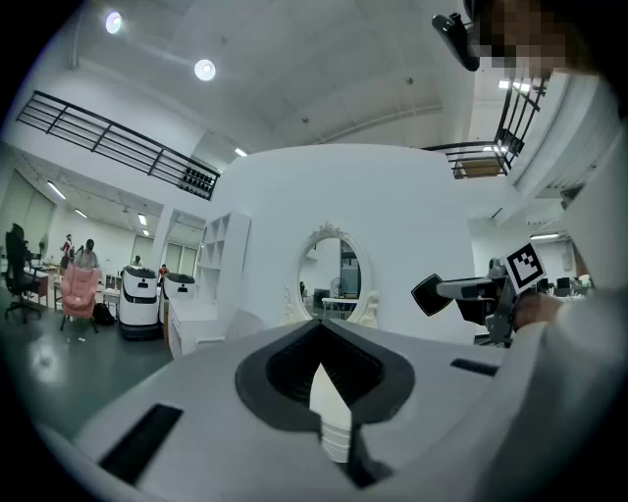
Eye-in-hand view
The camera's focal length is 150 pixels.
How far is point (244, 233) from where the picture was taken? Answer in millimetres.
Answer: Looks like 1543 millimetres.
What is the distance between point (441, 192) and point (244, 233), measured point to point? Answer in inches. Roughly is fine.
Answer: The distance is about 69 inches.
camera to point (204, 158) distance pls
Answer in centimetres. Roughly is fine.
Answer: Roughly 360 centimetres.
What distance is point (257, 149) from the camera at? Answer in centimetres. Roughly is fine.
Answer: About 398 centimetres.
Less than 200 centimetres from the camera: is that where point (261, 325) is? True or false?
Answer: True.
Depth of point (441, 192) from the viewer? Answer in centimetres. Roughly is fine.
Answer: Point (441, 192) sits about 68 centimetres away.
